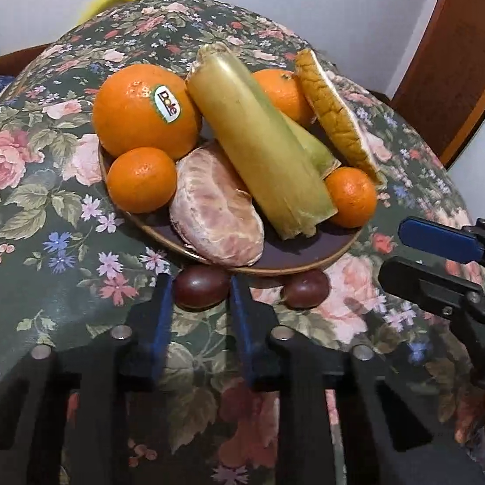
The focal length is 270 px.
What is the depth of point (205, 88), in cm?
12.8
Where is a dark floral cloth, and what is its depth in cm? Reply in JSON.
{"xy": [16, 252], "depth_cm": 11.5}
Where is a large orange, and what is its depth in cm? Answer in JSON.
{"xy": [143, 106], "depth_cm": 12.4}
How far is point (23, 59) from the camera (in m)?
0.584
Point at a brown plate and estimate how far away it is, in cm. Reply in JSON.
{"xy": [299, 254], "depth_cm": 13.9}
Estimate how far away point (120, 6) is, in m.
0.480
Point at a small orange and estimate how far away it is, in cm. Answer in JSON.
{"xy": [140, 181], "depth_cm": 11.6}
